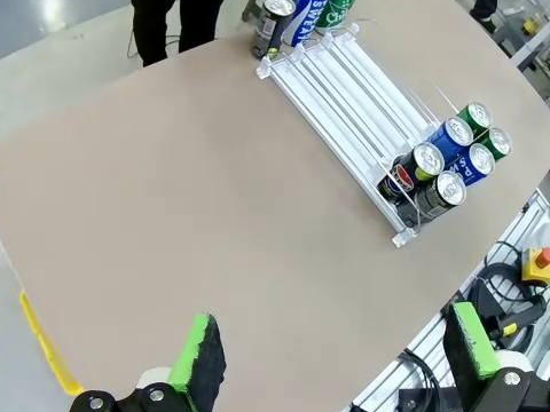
Q1. Where along the depth axis is the point at 69,246, counting from the camera? I need it in cm. No need to be exact.
A1. 51

Q2. Compare the depth of the point at 312,283 and the point at 383,85; which is closer to the camera?
A2. point at 312,283

Q3. Estimate the distance between the camera and the point at 354,218. I need it in cm. No need to be exact.
A3. 63

Q4. Let me know whether the point at 52,240 is farther from the camera than 20 cm. Reply YES or NO.
A4. YES.

Q5. Camera-to-point at 253,65 range? I need it in cm. No need to be exact.
A5. 69

Q6. Depth to the point at 94,287, please. I need it in cm. No need to be exact.
A6. 50

Q7. Please estimate how far the point at 69,246 lies from the point at 52,240. I need it in cm. No need to be exact.
A7. 3

